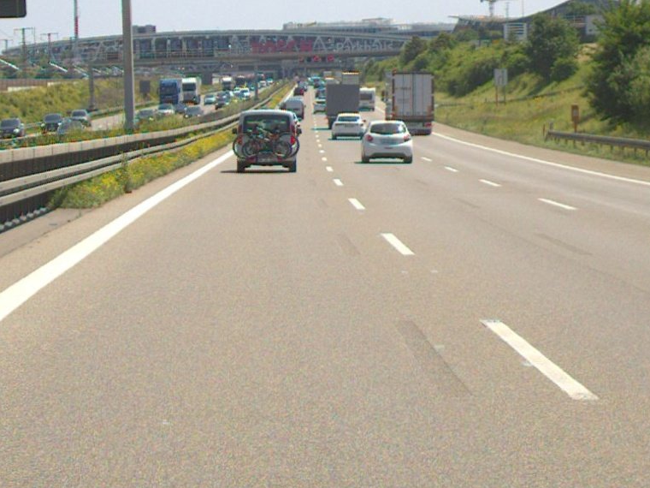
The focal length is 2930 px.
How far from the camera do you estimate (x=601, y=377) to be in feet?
58.2

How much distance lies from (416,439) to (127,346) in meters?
5.91

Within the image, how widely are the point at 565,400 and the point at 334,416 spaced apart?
1.61 m

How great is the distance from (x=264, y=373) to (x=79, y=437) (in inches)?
152

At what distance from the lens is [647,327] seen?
72.7 ft

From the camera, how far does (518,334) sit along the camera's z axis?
2136 centimetres

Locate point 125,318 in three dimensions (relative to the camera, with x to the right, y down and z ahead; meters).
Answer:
(-1.56, 0.58, 22.89)

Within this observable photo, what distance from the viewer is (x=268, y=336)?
20966mm

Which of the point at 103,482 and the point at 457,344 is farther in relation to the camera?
the point at 457,344

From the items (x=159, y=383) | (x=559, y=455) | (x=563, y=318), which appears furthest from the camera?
(x=563, y=318)

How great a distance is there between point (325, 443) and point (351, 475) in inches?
52.6

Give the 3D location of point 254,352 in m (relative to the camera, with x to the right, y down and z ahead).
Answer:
(-0.47, 0.72, 19.64)

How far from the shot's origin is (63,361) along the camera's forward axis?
18818mm

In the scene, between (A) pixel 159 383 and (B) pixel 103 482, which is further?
(A) pixel 159 383

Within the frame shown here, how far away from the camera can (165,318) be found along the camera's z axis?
75.6 feet

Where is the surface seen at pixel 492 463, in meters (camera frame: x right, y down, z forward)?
(0.76, 0.99, 13.41)

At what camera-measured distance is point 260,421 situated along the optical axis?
15075mm

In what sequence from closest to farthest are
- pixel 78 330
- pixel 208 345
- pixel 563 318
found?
pixel 208 345, pixel 78 330, pixel 563 318

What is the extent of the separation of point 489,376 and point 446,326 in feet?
13.5

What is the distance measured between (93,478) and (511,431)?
2.79 metres

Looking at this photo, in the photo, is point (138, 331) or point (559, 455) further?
point (138, 331)

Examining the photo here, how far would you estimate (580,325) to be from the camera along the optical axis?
2251 cm

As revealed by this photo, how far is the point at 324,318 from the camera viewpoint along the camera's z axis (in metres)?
23.1
